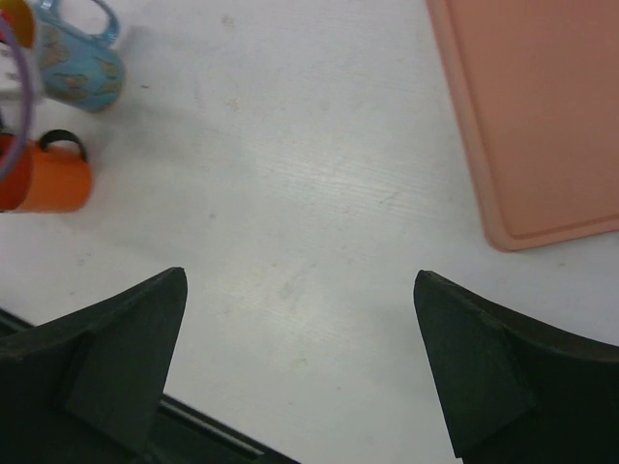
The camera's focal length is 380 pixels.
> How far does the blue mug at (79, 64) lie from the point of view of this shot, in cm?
40.7 centimeters
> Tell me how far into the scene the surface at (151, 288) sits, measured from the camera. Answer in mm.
117 millimeters
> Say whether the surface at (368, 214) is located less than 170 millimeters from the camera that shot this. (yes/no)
No
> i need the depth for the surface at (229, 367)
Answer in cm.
42.7 centimeters
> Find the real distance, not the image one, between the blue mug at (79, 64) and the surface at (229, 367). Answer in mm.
370 millimeters
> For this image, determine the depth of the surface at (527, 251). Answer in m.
0.341 meters
